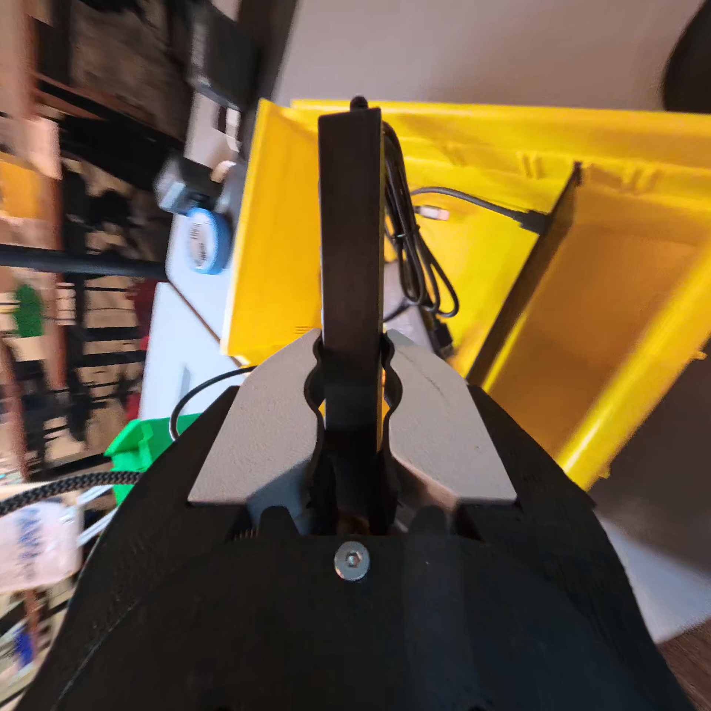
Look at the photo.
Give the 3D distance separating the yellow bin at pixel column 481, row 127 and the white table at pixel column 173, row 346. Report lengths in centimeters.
60.9
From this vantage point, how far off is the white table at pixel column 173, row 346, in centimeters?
58.0
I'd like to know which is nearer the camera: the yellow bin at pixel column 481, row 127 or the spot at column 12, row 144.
yellow bin at pixel column 481, row 127
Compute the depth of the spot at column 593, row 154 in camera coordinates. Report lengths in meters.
0.129
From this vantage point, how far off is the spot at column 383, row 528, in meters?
0.114
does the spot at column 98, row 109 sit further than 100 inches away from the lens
No.
